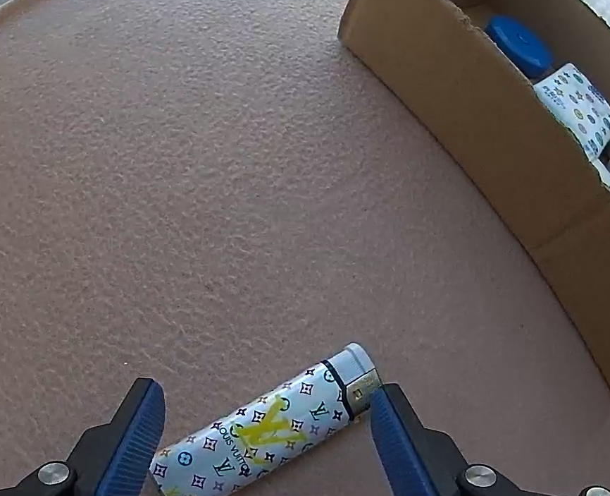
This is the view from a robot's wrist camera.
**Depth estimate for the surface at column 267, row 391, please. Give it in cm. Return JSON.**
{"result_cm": 14.0}

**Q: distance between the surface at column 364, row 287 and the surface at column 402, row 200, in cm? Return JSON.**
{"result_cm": 4.6}

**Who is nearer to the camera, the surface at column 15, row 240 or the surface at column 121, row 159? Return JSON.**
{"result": "surface at column 15, row 240"}

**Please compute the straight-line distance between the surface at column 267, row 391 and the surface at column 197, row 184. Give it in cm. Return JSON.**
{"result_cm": 8.2}

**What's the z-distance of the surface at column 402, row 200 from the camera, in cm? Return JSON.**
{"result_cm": 18.5}

